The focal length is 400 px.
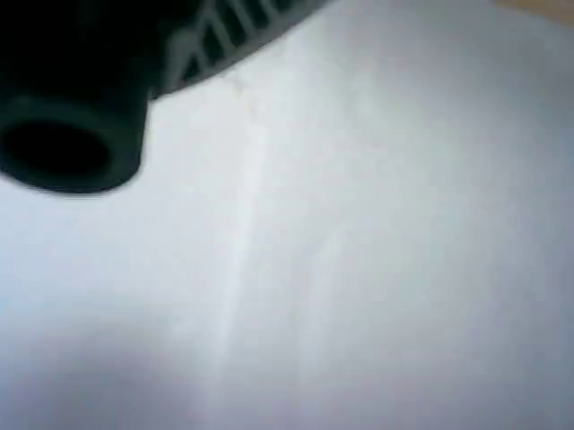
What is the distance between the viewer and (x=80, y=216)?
7.65 inches

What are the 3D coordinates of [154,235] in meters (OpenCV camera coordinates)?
(-0.069, 0.010, 0.198)

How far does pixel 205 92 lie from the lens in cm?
17.1

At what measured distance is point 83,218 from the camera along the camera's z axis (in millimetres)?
195

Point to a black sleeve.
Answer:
(73, 144)

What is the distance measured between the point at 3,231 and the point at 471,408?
10.64 inches

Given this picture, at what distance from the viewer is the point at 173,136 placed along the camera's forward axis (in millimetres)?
179

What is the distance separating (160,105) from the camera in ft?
0.570

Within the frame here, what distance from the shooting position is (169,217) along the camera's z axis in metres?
0.194

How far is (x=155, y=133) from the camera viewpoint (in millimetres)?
178

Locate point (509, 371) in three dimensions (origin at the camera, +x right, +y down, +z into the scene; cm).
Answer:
(11.9, 8.7, 22.6)

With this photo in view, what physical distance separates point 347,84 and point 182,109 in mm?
71

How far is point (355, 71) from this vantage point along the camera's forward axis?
16.6 centimetres
